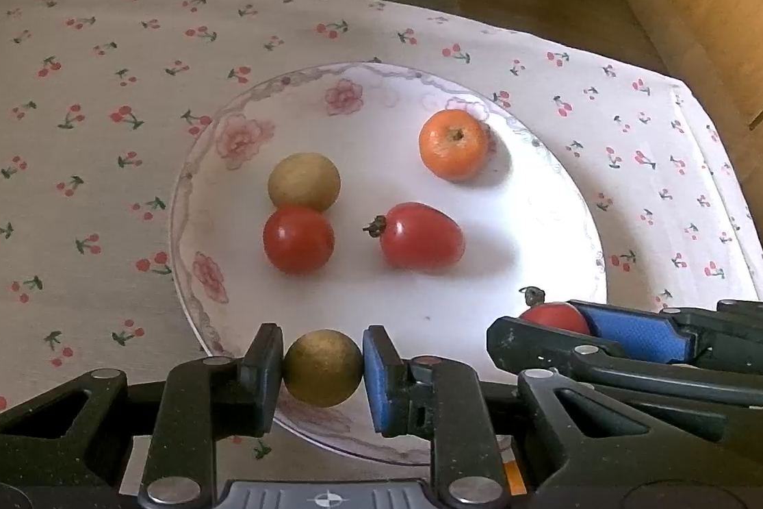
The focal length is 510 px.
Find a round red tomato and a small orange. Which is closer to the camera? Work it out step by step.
Round red tomato: pixel (296, 235), depth ~ 19.5 cm
Small orange: pixel (452, 139), depth ~ 23.2 cm
Depths: 19.5 < 23.2
Answer: round red tomato
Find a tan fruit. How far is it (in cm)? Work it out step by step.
Position in the image: (323, 364)
Opposite edges: (309, 404), (336, 331)
Apparent size = sqrt((336 - 309)**2 + (404 - 331)**2) = 78 px
True size ~ 2.2 cm
Depth = focal length * true size / apparent size = 510 * 2.2 / 78 = 14.4 cm
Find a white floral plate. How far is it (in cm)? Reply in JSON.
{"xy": [525, 219], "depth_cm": 23.9}
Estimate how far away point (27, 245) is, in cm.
19.9
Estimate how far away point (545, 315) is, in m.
0.17
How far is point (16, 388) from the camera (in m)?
0.17
